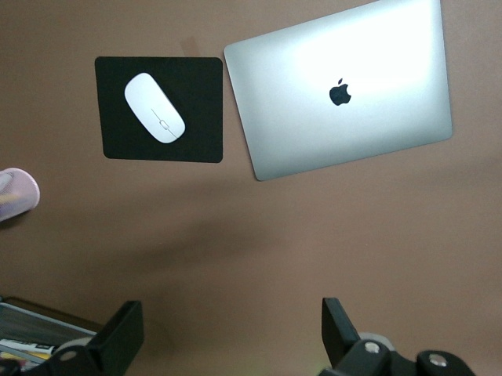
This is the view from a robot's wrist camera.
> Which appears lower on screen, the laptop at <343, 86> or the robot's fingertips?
The robot's fingertips.
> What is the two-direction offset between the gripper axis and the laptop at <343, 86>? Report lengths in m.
0.144 metres right; 0.192 metres up.
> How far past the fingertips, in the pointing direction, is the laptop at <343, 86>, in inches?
About 11.9 inches.
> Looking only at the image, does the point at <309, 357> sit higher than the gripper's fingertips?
No.
